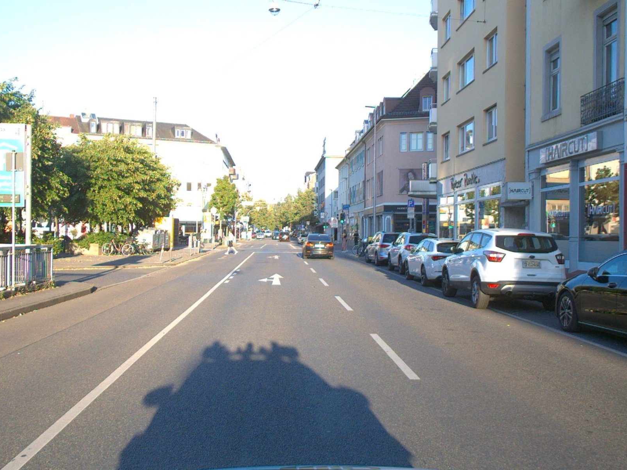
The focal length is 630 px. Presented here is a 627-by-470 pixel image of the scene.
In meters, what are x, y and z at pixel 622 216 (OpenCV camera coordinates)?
(8.38, -0.47, 17.39)

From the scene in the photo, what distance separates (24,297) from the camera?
46.4ft

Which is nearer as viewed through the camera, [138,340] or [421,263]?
[138,340]

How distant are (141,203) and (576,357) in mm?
37368

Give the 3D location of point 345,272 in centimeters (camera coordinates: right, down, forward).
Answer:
(124, 140, 2473)

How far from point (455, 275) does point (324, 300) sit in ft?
11.7

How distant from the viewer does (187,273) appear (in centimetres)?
2542

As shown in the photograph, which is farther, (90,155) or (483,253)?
(90,155)

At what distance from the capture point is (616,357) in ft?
27.1

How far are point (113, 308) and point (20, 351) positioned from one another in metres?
4.86

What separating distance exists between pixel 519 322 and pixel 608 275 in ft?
6.74

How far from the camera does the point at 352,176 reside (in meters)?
79.8

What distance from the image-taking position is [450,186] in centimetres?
3451

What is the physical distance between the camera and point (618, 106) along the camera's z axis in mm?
17339

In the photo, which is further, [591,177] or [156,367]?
[591,177]

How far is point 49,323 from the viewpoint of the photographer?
1096 centimetres

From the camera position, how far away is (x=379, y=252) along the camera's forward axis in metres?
31.0

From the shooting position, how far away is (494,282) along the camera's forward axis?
513 inches

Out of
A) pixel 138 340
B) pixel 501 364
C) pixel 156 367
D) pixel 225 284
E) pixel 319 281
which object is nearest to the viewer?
pixel 156 367

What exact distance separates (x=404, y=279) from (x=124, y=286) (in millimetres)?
9349

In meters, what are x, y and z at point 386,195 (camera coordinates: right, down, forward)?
(6.49, -3.34, 56.05)

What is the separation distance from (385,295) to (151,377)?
10.1m

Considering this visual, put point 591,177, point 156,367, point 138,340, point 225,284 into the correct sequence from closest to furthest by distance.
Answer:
point 156,367 → point 138,340 → point 225,284 → point 591,177
